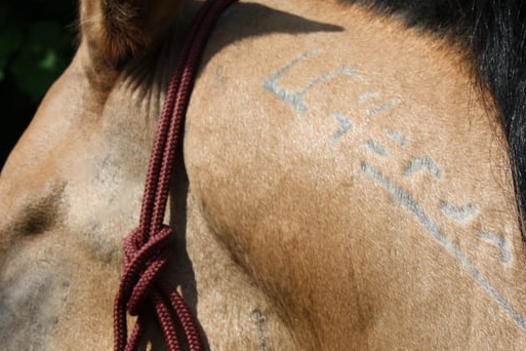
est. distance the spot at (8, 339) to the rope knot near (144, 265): 13.2 cm
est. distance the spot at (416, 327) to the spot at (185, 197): 19.2 cm
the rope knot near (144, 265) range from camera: 86.0 cm
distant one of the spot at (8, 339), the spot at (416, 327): the spot at (8, 339)
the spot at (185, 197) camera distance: 87.5 cm
